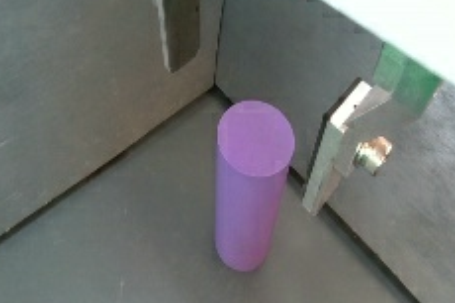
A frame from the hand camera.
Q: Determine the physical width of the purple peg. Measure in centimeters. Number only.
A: 4.5
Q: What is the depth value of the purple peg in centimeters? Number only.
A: 19.2
